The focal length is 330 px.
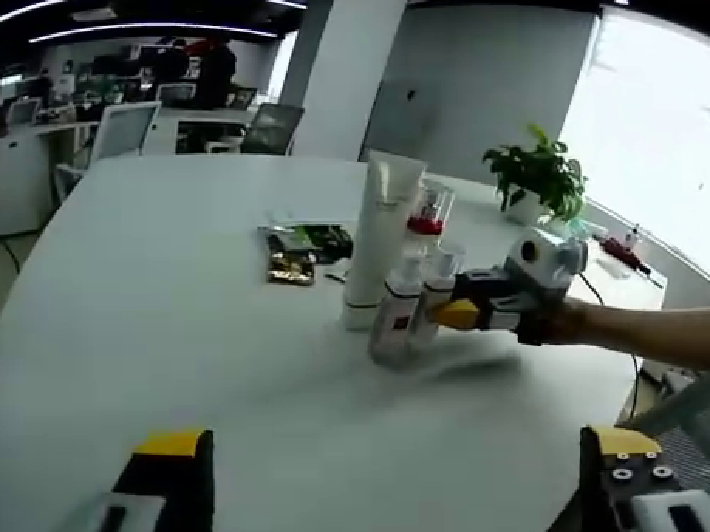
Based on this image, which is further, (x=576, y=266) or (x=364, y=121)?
(x=364, y=121)

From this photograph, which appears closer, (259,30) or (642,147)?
(642,147)

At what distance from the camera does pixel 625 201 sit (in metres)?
1.756

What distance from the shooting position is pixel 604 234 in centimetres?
135.0

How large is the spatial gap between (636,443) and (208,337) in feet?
1.077

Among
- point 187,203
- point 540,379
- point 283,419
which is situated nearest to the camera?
point 283,419

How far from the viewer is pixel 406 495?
0.189 metres

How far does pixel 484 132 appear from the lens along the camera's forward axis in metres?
2.661

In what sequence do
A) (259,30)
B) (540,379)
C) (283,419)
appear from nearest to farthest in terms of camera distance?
(283,419) → (540,379) → (259,30)

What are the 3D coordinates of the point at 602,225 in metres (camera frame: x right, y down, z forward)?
(1.800, -0.336, 1.888)

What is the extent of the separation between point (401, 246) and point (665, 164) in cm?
249.6

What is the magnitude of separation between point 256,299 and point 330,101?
2.820m

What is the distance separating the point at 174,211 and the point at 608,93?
283.7 cm

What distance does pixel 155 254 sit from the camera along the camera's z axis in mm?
395

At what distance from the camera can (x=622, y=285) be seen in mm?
770

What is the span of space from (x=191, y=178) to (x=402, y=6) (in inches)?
117.97

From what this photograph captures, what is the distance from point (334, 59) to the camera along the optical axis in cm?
250.0

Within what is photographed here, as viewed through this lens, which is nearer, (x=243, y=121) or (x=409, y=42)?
(x=243, y=121)

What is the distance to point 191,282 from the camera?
0.362 meters

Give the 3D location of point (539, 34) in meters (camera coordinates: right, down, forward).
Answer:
(1.535, -2.134, 2.032)

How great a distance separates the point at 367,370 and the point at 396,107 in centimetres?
378.5

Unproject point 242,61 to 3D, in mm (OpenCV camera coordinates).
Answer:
(-2268, -3864, 5052)

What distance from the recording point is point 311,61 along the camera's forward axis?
2470mm
